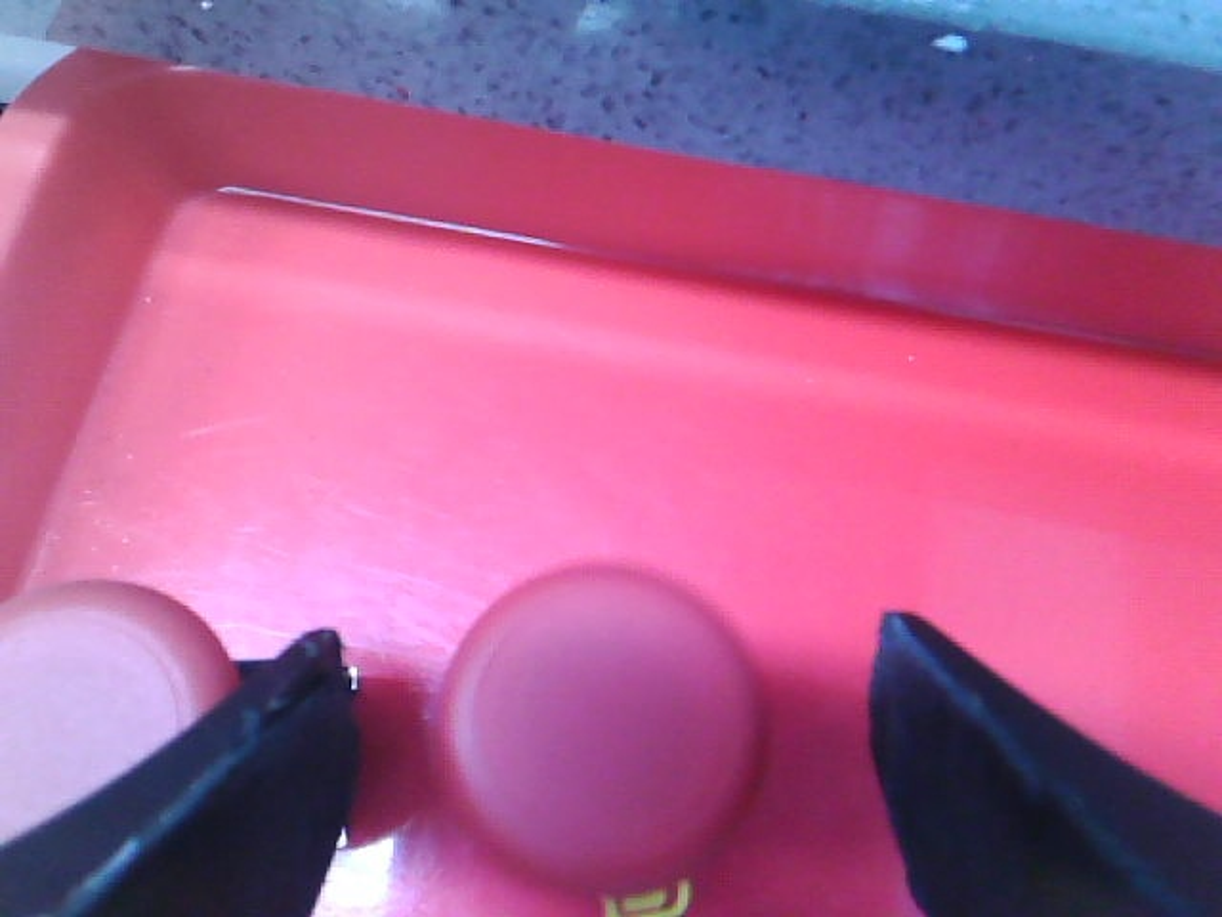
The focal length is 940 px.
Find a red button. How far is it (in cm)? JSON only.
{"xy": [600, 717], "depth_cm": 10.9}
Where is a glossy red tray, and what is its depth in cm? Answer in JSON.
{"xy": [354, 363], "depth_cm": 20.3}
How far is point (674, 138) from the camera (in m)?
0.160
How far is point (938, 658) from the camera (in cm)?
10.2
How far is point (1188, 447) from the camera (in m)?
0.207
